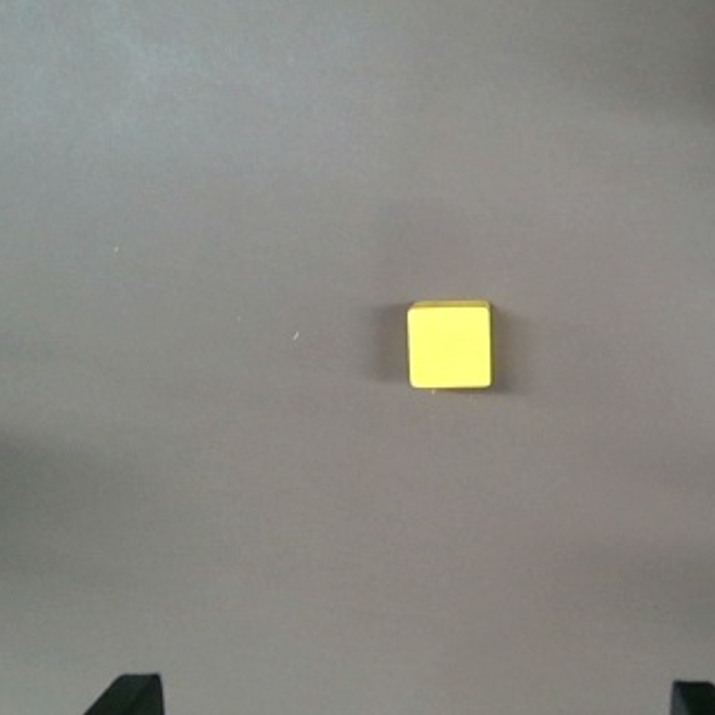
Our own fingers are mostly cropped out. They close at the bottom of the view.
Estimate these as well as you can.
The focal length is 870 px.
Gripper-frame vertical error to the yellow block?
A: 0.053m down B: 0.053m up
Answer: B
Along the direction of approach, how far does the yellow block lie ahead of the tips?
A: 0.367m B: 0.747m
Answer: A
